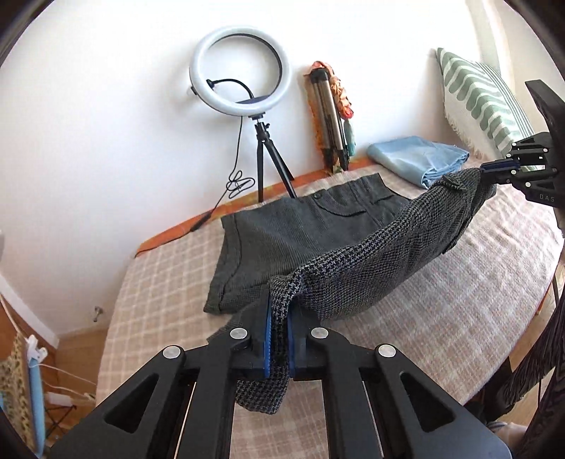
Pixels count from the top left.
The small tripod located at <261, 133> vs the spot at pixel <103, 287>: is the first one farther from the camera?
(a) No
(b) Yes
a
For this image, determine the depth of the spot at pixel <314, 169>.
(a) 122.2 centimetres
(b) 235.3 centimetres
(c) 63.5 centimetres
c
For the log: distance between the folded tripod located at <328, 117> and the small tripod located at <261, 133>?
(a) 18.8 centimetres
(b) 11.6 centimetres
a
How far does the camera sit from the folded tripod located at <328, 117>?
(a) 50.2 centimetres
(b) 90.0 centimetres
a
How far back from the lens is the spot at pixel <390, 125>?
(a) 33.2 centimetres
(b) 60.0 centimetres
b
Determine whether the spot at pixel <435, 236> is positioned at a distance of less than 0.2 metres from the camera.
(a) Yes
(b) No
a
